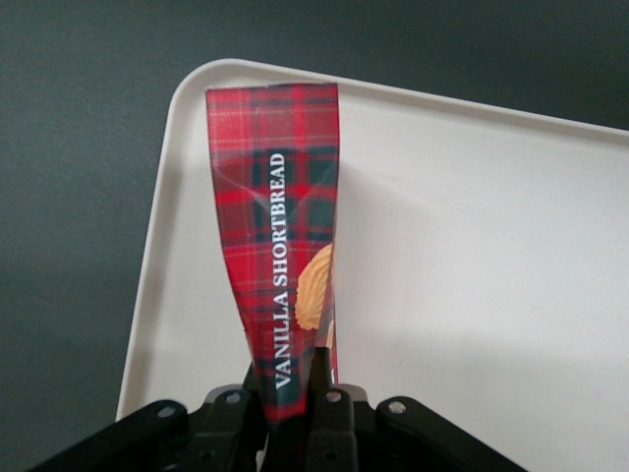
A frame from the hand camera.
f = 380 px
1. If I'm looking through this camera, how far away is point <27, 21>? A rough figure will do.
22 cm.
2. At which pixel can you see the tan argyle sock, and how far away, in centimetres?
Not visible.
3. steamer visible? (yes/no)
No.
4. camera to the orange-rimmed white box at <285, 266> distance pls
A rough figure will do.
Not in frame.
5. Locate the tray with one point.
<472, 245>
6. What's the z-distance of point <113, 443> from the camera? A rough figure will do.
10 cm.
